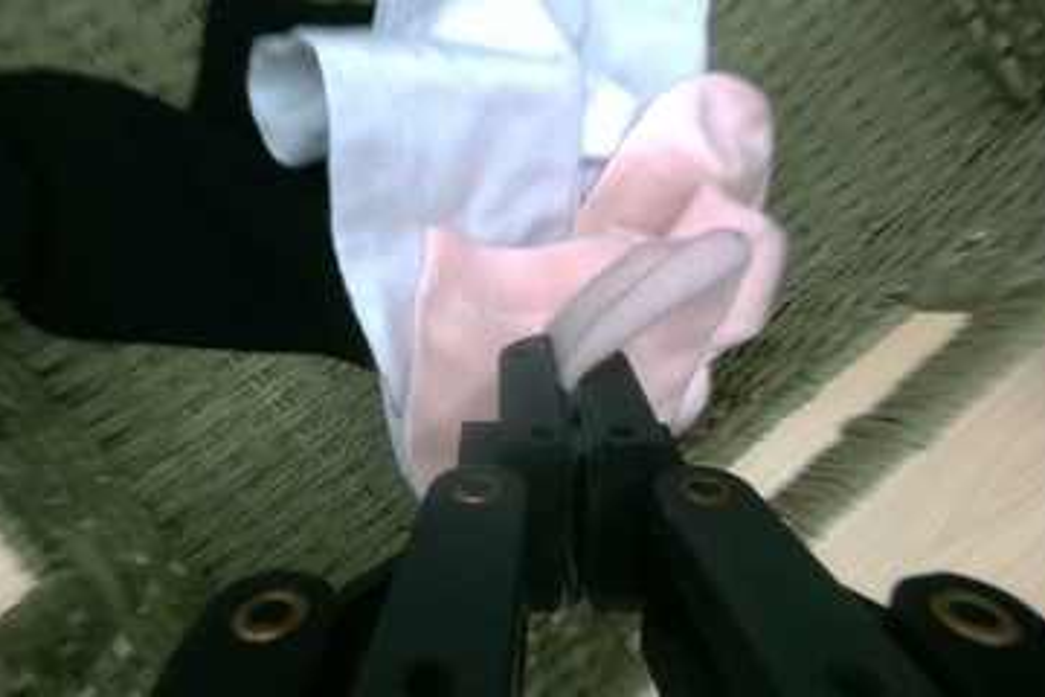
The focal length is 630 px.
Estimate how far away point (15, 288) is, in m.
0.19
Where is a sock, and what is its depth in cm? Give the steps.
Location: (149, 233)
Opposite edges: (154, 342), (176, 110)
Size in the image = sqrt((176 - 154)^2 + (342 - 110)^2) = 233 px
Actual size ≈ 7.4 cm
Depth = focal length * actual size / size in the image = 630 * 7.4 / 233 = 20.0 cm
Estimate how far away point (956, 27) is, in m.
0.26
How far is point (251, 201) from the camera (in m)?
0.18
